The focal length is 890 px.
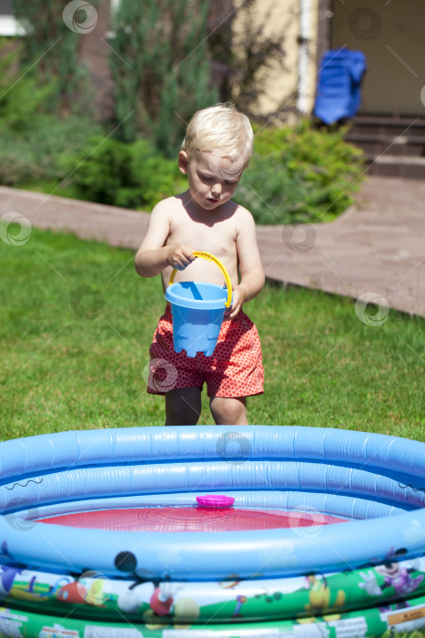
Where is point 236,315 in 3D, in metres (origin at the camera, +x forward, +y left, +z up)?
(3.00, -0.08, 0.01)

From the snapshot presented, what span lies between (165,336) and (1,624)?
1266mm

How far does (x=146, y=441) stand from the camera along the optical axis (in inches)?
119

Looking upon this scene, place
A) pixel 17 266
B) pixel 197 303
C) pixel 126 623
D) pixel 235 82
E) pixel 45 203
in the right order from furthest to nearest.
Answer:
pixel 235 82
pixel 45 203
pixel 17 266
pixel 197 303
pixel 126 623

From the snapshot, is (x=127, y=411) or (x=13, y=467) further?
(x=127, y=411)

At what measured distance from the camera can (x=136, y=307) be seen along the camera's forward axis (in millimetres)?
5594

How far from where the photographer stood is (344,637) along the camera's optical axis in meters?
2.00

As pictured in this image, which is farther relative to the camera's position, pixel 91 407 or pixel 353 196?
pixel 353 196

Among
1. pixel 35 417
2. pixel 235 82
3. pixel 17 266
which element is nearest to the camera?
pixel 35 417

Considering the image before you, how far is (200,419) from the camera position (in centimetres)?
383

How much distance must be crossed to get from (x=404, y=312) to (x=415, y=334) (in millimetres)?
317

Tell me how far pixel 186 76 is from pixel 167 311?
24.9 ft

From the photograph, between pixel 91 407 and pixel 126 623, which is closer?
pixel 126 623

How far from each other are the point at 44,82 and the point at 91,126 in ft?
4.13

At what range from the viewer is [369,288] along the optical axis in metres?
5.78

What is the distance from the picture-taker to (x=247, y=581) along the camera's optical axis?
1.95 metres

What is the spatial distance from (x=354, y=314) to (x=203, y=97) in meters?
5.59

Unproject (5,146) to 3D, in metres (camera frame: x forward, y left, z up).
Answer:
(10.55, 2.47, 2.06)

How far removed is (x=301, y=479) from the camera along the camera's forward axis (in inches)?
122

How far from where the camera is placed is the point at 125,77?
1066cm

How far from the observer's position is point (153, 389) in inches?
124

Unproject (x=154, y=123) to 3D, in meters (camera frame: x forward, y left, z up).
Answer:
(10.55, 0.69, 2.33)

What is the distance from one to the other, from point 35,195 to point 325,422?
6.42 m
